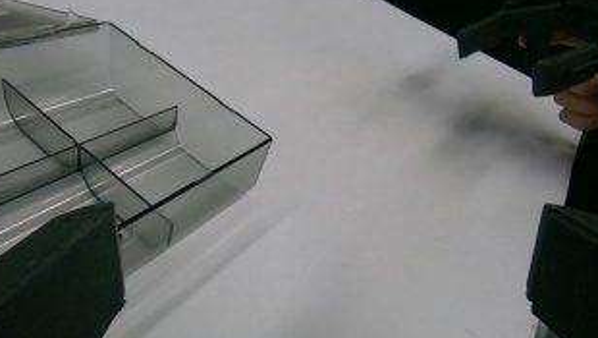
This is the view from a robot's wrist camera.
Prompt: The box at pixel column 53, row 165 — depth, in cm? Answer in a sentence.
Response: The z-distance from the camera to the box at pixel column 53, row 165 is 18.1cm.

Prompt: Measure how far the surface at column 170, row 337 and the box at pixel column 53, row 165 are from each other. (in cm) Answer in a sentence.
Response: The surface at column 170, row 337 and the box at pixel column 53, row 165 sit about 9.1cm from each other.

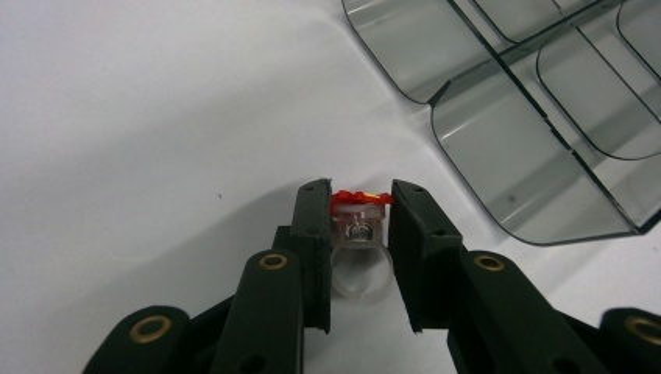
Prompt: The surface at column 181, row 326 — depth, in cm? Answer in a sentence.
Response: The z-distance from the camera to the surface at column 181, row 326 is 5.7cm.

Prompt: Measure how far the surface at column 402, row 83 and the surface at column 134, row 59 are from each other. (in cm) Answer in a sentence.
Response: The surface at column 402, row 83 and the surface at column 134, row 59 sit about 10.2cm from each other.

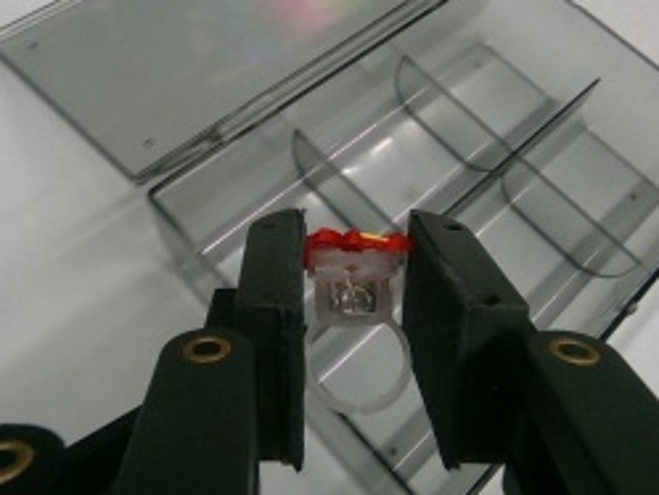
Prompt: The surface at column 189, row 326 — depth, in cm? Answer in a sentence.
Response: The z-distance from the camera to the surface at column 189, row 326 is 20.2cm.

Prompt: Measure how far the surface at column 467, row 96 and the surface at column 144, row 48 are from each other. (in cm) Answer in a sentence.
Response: The surface at column 467, row 96 and the surface at column 144, row 48 sit about 14.5cm from each other.

